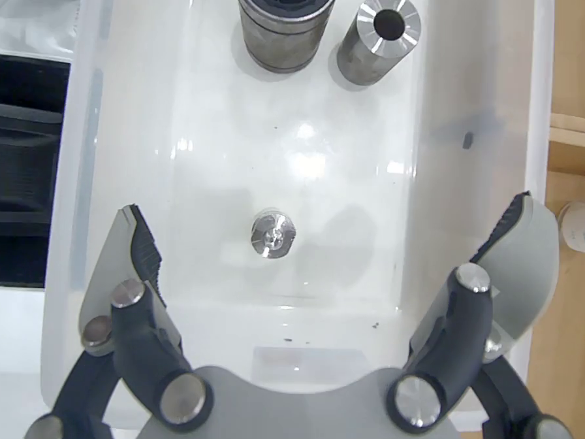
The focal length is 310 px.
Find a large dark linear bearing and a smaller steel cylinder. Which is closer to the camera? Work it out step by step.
Large dark linear bearing: pixel (286, 6), depth ≈ 14.8 cm
Smaller steel cylinder: pixel (378, 38), depth ≈ 17.3 cm
Comparison: 14.8 < 17.3
Answer: large dark linear bearing
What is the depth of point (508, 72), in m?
0.151
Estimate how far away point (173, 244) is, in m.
0.210
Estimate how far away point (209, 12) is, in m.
0.211
